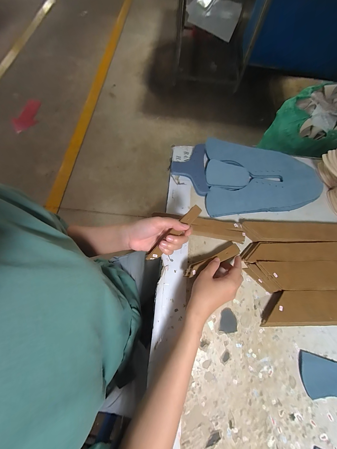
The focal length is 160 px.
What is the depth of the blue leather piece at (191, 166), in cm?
42.3
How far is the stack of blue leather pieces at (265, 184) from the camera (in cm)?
42.0
